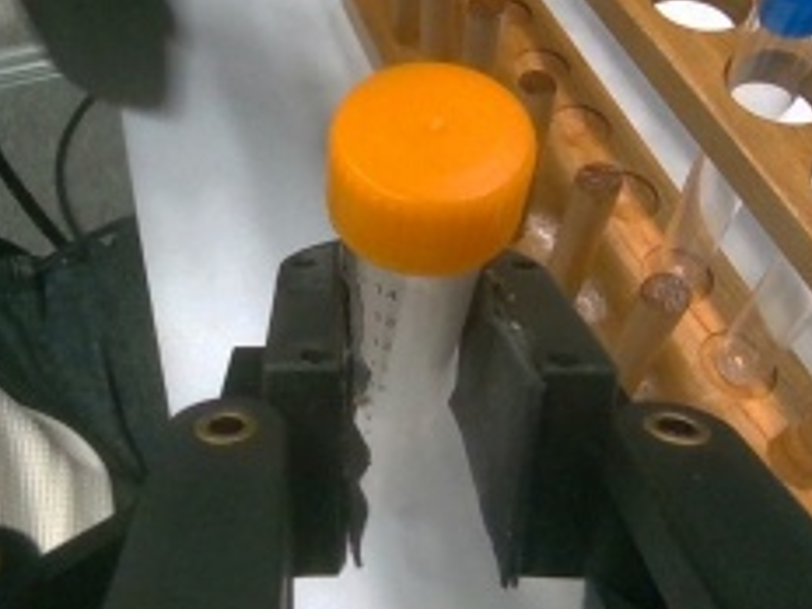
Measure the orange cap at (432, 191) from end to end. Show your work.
Real span ≈ 1.8 cm
Opposite edges: (432, 64), (432, 274)
Span in the image = 274 - 64 = 210 px
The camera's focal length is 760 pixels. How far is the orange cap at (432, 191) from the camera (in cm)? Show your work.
Distance from the camera = focal length × real span / span in the image = 760 × 1.8 / 210 = 6.5 cm
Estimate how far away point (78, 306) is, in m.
0.31
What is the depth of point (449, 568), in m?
0.19
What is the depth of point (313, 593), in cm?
18.7
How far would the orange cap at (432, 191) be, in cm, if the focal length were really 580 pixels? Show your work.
Distance from the camera = focal length × real span / span in the image = 580 × 1.8 / 210 = 5.0 cm
